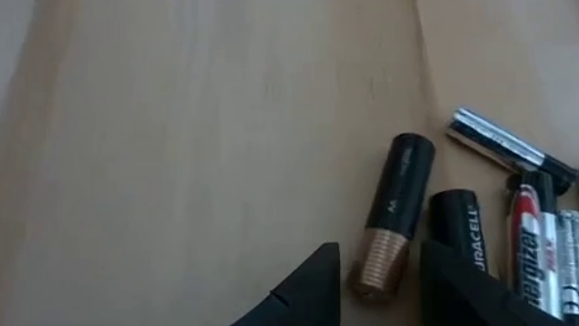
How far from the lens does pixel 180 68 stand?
0.141 metres

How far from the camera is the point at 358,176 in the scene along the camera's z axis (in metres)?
0.125

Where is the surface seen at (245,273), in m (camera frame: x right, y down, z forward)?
(-0.012, 0.030, 0.111)

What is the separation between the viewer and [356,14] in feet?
0.512

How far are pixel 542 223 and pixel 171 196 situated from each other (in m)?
0.108

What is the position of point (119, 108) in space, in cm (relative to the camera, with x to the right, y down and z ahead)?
(-5.3, -1.7, 13.4)

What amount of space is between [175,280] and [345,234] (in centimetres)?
4.9

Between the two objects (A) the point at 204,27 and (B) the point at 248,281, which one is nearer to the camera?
(B) the point at 248,281

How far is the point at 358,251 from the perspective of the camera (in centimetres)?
11.2

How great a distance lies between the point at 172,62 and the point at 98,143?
3.6cm

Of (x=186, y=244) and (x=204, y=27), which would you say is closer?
(x=186, y=244)

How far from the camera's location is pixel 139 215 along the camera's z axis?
4.65 inches

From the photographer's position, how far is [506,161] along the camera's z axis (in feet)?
0.405

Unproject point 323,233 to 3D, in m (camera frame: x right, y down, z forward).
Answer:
(0.010, 0.021, 0.117)

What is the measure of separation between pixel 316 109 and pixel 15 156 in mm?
90

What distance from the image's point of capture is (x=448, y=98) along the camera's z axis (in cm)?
14.0

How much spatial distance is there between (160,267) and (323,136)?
6.2 cm

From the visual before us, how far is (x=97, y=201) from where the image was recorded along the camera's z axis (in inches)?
4.71

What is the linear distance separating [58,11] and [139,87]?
43mm

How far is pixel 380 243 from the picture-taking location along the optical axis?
106mm

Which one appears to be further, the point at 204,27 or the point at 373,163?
the point at 204,27
